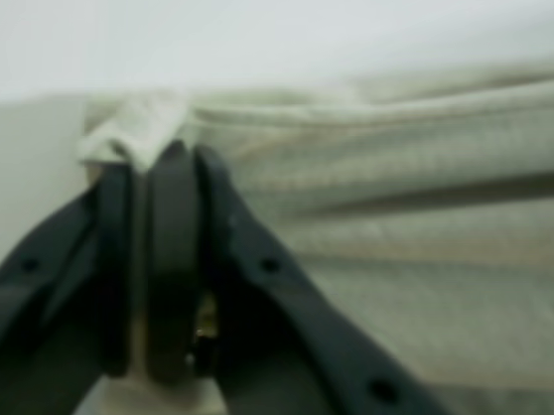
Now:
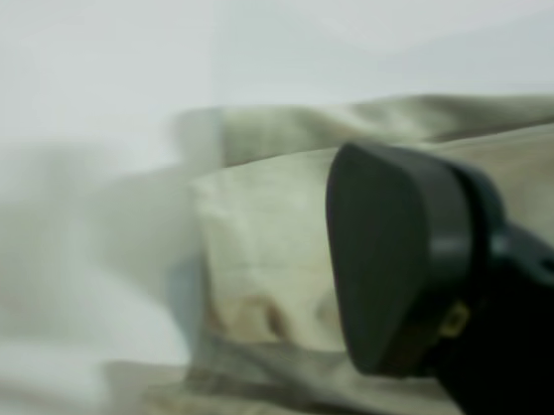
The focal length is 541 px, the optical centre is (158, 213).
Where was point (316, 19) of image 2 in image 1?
[163, 21]
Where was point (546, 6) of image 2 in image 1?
[455, 10]
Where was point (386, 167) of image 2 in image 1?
on the gripper
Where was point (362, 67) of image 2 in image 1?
[228, 87]
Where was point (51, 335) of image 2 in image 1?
out of view
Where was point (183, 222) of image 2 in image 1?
hidden
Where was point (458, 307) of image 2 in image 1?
on the gripper
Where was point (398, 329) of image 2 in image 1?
on the gripper
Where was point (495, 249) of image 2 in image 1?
on the gripper
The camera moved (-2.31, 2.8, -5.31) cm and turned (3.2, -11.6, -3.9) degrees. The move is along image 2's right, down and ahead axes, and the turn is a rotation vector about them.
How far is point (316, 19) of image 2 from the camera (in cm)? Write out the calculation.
Same point in image 1: (163, 21)
Lens distortion: small
Without the rotation = (163, 21) rotated by (-3.2, 11.6, 3.9) degrees = (285, 55)
Parallax in y = 55 - 19 = 36 px
Pixels from centre = 55 - 213 = -158 px
Depth = (focal length * move down - pixels from centre * move ahead) / parallax = (541 * 2.8 - (-158) * (-5.31)) / 36 = (1514.8 - 838.98) / 36 = 675.82 / 36 = 18.8 cm
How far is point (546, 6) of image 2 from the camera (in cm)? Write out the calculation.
Same point in image 1: (455, 10)
Lens distortion: small
Without the rotation = (455, 10) rotated by (-3.2, 11.6, 3.9) degrees = (624, 43)
Parallax in x = 624 - 546 = 78 px
Pixels from centre = 624 - 158 = 466 px
Depth = (focal length * move right - pixels from centre * move ahead) / parallax = (541 * (-2.31) - 466 * (-5.31)) / 78 = (-1249.71 - (-2474.46)) / 78 = 1224.75 / 78 = 15.7 cm
